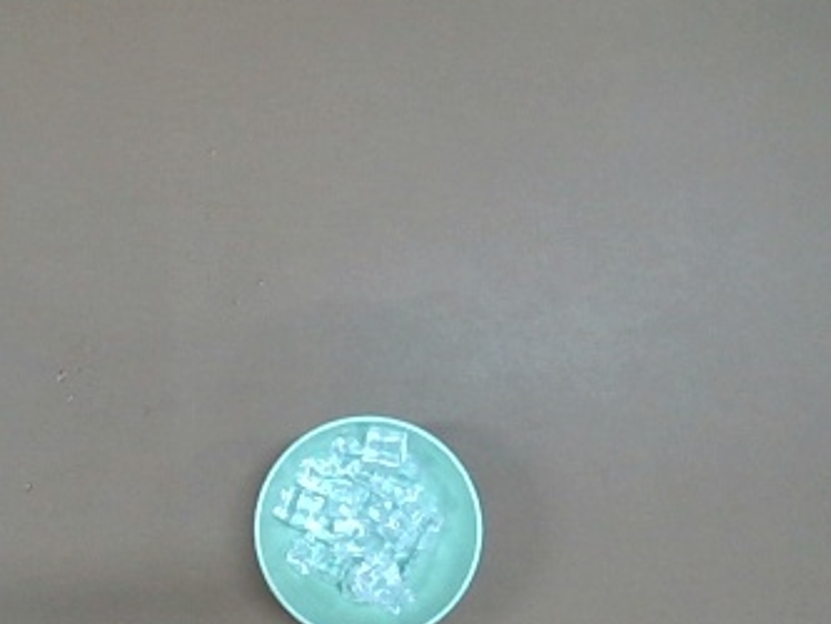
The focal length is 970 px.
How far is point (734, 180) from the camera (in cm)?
61.4
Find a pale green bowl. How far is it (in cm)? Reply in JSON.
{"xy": [442, 575], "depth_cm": 58.8}
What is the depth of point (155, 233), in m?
0.63
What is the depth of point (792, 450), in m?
0.61
